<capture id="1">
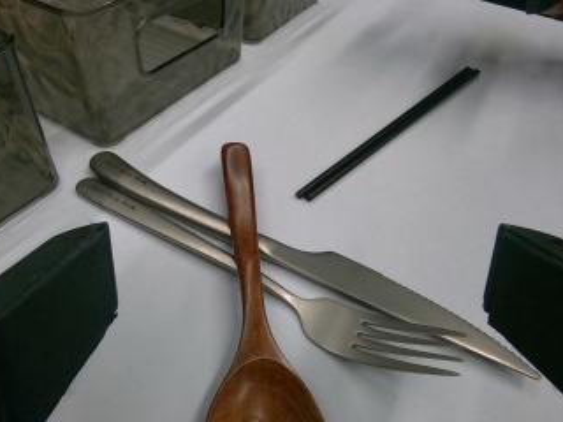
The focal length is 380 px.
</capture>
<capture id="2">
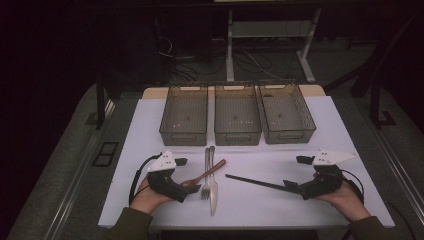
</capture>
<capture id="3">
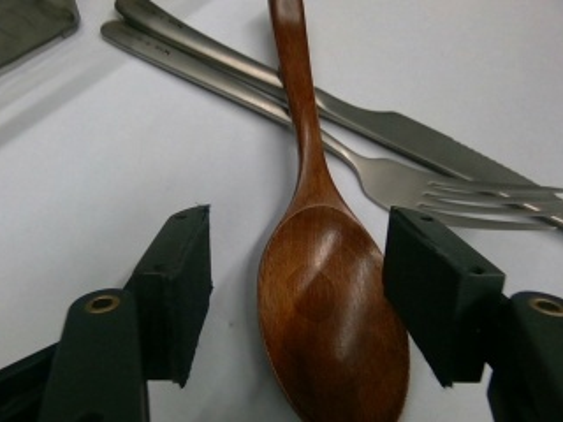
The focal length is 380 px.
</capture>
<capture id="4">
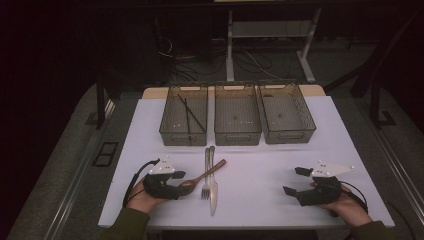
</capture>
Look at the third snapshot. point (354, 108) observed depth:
163 mm
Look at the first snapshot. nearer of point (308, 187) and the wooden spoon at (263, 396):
the wooden spoon at (263, 396)
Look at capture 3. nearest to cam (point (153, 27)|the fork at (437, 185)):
the fork at (437, 185)
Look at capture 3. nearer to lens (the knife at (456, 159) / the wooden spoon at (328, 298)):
the wooden spoon
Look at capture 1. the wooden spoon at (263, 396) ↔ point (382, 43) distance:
347 mm
